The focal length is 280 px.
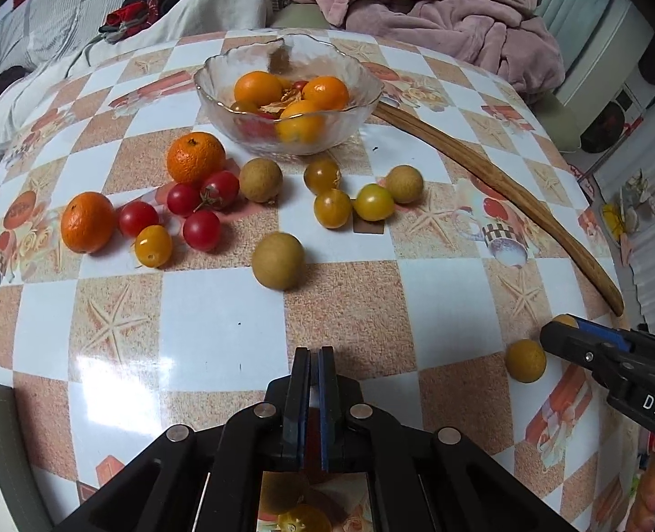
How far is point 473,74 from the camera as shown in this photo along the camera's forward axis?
0.313m

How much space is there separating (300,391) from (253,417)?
19 mm

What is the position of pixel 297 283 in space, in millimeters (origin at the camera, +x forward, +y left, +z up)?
(144, 16, -9)

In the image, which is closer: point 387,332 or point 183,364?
point 183,364

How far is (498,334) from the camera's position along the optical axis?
5.92 inches

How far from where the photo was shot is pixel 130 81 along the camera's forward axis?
8.27 inches

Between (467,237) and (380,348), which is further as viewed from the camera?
(467,237)

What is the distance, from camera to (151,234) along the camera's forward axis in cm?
12.4

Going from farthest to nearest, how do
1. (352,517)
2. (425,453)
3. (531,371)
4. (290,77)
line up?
(290,77) → (531,371) → (352,517) → (425,453)

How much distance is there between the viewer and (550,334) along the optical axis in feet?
0.402

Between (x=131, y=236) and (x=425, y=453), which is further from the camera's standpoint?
(x=131, y=236)

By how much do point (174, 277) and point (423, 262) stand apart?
5.61 inches

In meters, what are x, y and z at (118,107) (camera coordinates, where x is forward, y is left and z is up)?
(0.190, 0.208, 0.166)

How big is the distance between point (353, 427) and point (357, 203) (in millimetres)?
122

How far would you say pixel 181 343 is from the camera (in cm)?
12.1

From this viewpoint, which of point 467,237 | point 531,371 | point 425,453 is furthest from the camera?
point 467,237

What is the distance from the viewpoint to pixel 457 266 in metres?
0.165

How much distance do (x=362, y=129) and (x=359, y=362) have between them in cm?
17.5

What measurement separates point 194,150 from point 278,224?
0.220ft

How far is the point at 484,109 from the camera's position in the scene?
27.2 cm

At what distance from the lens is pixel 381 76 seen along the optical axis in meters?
0.255

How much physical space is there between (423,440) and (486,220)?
17.8cm

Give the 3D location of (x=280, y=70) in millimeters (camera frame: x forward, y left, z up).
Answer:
(205, 40, 177)
